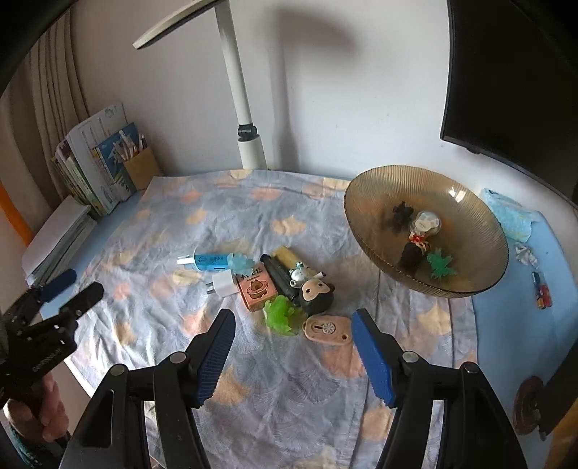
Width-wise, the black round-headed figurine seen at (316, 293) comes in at 4 cm.
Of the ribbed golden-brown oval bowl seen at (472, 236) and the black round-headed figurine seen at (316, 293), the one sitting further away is the ribbed golden-brown oval bowl.
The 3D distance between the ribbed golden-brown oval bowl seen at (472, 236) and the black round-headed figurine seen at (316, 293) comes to 28 cm.
